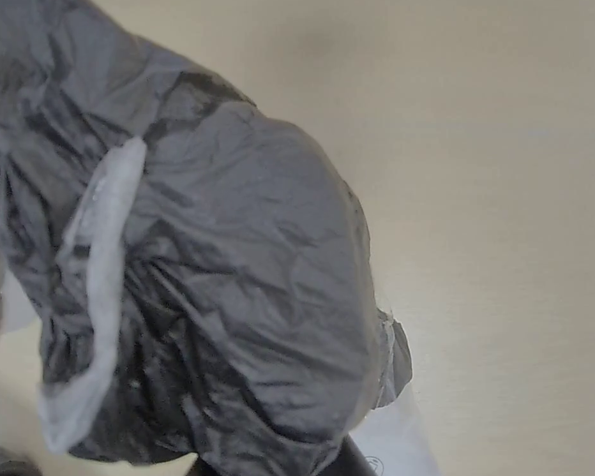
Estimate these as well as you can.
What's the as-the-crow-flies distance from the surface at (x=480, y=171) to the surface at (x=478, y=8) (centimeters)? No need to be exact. 16
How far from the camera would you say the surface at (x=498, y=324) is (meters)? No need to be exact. 0.24
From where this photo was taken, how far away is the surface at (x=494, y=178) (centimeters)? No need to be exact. 25
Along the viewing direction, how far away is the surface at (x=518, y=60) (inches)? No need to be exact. 10
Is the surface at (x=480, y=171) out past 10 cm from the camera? Yes.
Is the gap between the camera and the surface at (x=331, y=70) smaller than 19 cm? No.
